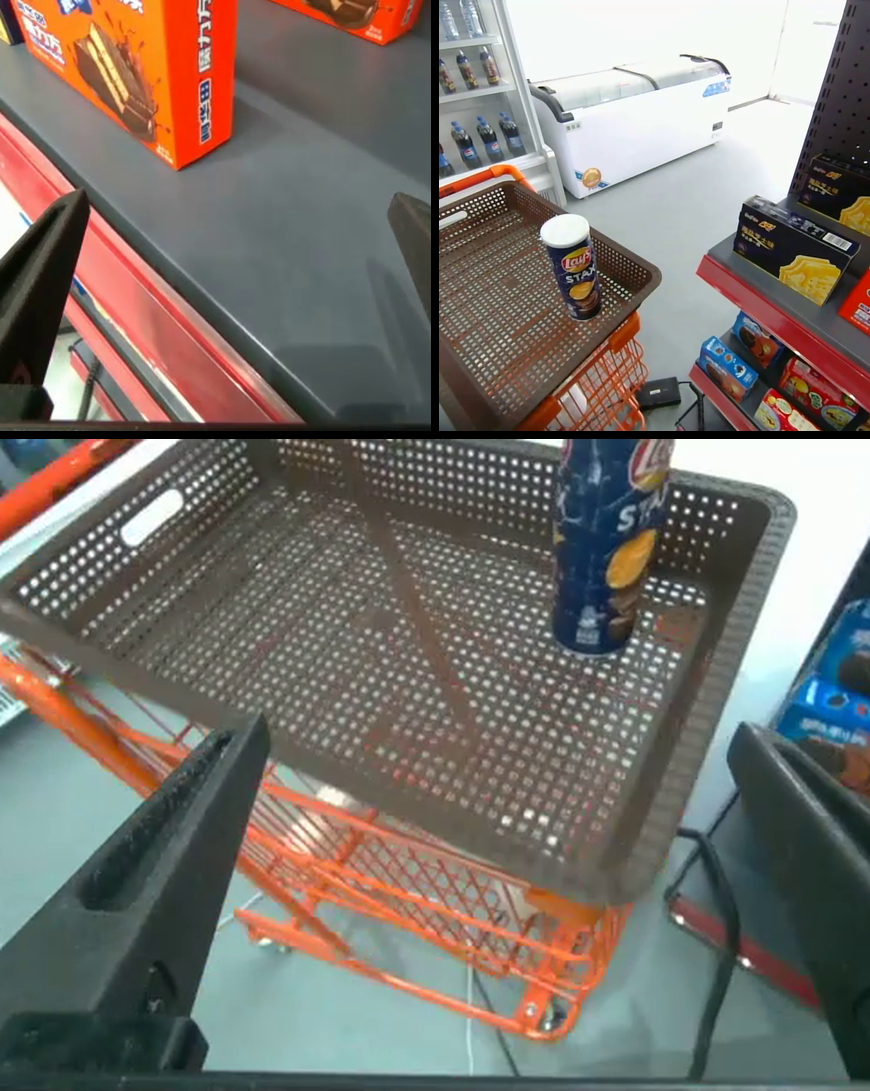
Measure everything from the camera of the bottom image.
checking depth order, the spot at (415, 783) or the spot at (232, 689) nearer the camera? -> The spot at (415, 783)
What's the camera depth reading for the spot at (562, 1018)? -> 0.977 m
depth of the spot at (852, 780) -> 0.649 m
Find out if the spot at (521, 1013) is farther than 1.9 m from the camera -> No
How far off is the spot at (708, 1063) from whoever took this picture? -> 0.950 m
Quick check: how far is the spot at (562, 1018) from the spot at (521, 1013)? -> 0.076 m
